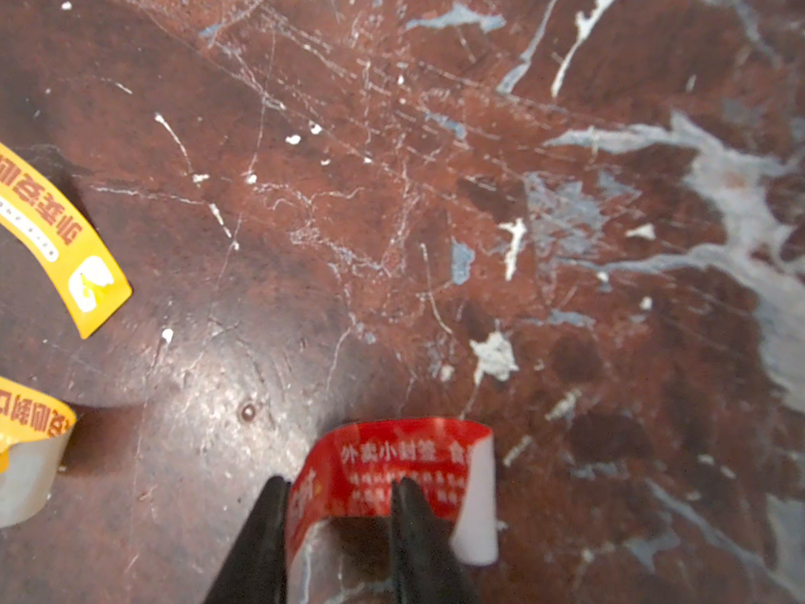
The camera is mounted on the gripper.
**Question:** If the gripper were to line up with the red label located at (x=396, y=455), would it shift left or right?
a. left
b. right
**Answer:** b. right

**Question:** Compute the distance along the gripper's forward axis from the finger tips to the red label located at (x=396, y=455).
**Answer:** 0.007 m

